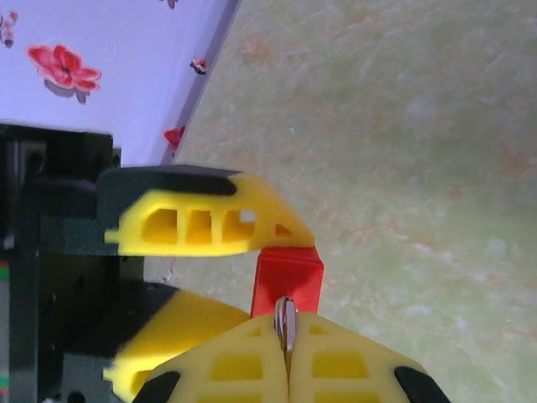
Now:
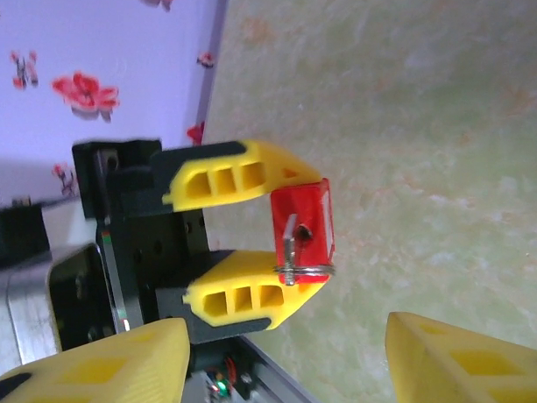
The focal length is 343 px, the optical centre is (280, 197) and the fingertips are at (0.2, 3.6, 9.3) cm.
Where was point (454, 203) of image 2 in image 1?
[438, 256]
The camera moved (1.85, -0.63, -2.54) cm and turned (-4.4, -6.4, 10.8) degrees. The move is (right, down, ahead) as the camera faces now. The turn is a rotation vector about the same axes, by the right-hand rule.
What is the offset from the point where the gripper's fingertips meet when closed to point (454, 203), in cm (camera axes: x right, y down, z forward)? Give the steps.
Match in image 1: (438, 256)
Lens distortion: small
Without the rotation = (438, 256) rotated by (4.4, 6.4, -10.8) degrees = (492, 196)
Shift in x = 492 - 454 = 38 px
Pixels from centre = 492 - 280 = 212 px
Depth = (focal length · move right - pixels from centre · move ahead) / shift = (343 · 1.85 - 212 · (-2.54)) / 38 = (634.55 - (-538.48)) / 38 = 1173.03 / 38 = 30.9 cm
Right of the camera ≈ 15.9 cm
Down from the camera ≈ 0.5 cm
From the fingertips = (right, down, depth) - fingertips = (15.9, 0.5, 30.9) - (0.2, 3.6, 9.3) = (15.7, -3.1, 21.6) cm
Is that point where the fingertips would close? no
